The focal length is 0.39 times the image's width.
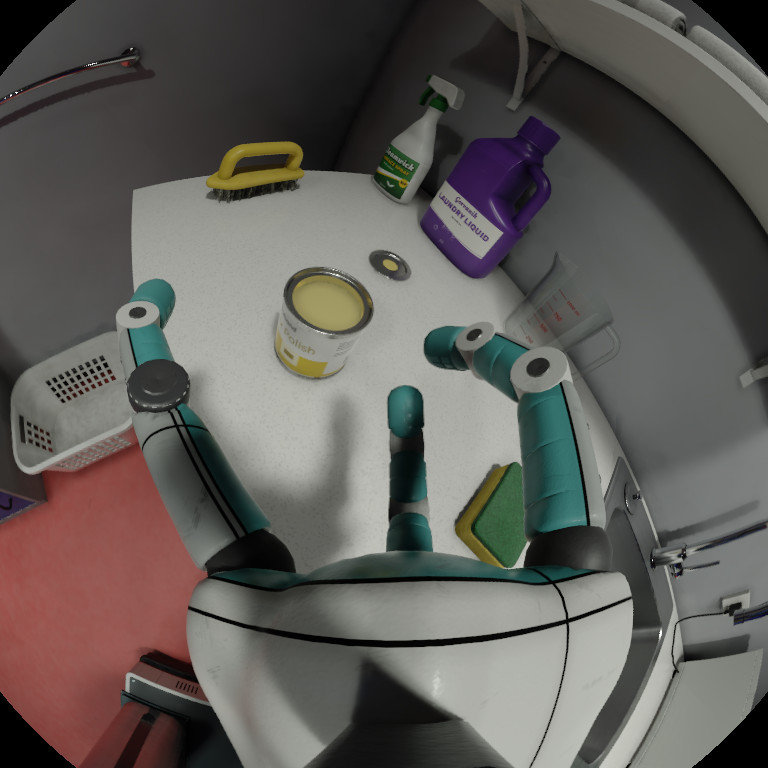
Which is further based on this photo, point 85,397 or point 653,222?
point 85,397

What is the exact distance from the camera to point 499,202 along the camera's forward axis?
1.229ft

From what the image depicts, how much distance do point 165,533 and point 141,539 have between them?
0.346ft

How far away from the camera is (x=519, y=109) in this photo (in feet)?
1.177

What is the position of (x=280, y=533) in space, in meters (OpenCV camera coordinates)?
(-0.077, 0.111, 0.192)

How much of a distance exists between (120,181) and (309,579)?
933mm

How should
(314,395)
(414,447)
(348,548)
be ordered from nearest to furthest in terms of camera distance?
(414,447)
(348,548)
(314,395)

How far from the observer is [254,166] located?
342mm

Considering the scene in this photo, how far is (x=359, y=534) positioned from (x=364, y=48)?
3.443 feet

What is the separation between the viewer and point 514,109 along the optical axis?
0.363 m

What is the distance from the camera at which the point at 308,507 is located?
0.210 metres

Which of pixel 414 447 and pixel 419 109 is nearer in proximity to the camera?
pixel 414 447

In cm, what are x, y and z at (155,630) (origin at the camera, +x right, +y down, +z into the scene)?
(-79.5, 85.8, 54.8)

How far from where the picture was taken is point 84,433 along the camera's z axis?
73.0cm

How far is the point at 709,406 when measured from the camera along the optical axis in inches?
11.57

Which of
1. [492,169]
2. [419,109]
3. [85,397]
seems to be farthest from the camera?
[85,397]

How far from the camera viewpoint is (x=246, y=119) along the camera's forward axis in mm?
496

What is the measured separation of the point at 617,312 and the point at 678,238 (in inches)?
7.28

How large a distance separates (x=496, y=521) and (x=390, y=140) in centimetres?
87.4

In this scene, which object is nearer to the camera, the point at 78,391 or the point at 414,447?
the point at 414,447

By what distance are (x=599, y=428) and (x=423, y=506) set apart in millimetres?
505

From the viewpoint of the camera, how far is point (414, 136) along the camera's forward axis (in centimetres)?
40.4

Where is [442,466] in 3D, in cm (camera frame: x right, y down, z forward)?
(5.7, 8.0, 27.7)
